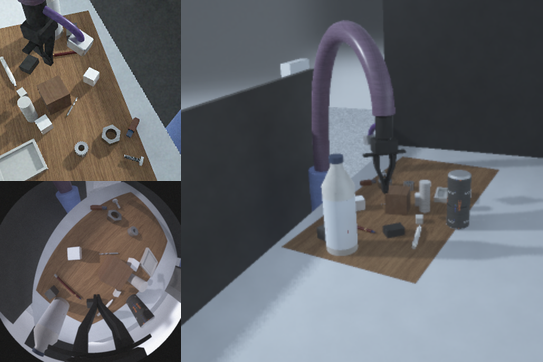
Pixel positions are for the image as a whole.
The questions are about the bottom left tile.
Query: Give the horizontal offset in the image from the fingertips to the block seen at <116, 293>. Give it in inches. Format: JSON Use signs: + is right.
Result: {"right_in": 2.8}
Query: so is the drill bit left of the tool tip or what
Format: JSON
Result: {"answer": false}
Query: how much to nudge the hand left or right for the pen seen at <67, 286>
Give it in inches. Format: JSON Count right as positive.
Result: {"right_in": -3.3}
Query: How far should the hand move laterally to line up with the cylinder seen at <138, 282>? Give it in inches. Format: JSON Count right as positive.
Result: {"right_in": 3.8}
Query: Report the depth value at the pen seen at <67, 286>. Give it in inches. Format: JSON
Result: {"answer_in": 7.2}
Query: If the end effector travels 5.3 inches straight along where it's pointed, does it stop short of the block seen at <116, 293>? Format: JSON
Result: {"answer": false}
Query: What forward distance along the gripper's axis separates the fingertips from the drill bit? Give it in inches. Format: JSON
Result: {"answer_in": 2.7}
